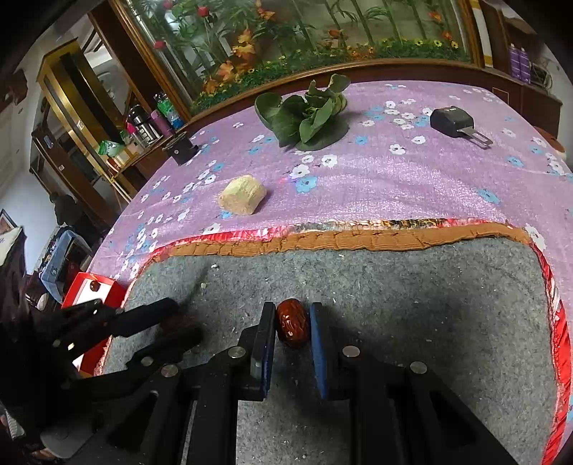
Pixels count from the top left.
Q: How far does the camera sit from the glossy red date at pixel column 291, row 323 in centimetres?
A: Roughly 11.2 centimeters from the viewpoint.
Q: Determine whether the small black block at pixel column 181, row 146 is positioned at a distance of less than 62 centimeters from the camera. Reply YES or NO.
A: YES
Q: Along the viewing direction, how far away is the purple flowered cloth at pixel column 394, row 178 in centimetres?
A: 17.6 centimeters.
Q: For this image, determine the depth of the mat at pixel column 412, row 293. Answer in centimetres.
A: Depth: 11.3 centimeters.
